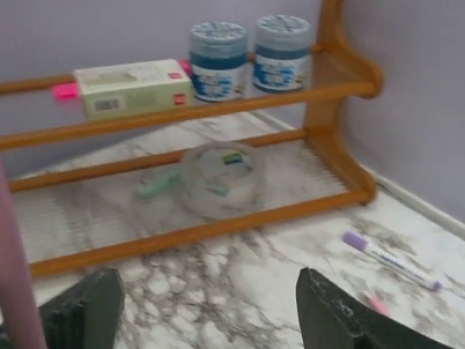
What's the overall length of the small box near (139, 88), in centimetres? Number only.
11.3
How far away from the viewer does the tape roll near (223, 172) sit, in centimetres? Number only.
59.5
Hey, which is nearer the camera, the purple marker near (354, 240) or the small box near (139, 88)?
small box
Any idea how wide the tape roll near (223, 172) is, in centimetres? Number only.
10.4
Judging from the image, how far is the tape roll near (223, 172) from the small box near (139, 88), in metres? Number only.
0.176
